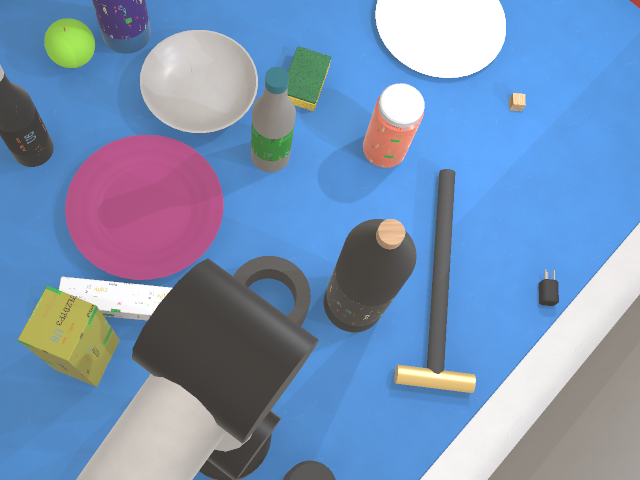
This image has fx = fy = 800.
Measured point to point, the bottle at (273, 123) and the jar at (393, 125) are 16.8 cm apart.
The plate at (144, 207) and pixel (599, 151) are 72.1 cm apart.
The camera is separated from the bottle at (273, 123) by 108.3 cm.
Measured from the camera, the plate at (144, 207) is 118.3 cm away.
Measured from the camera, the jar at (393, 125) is 111.5 cm away.
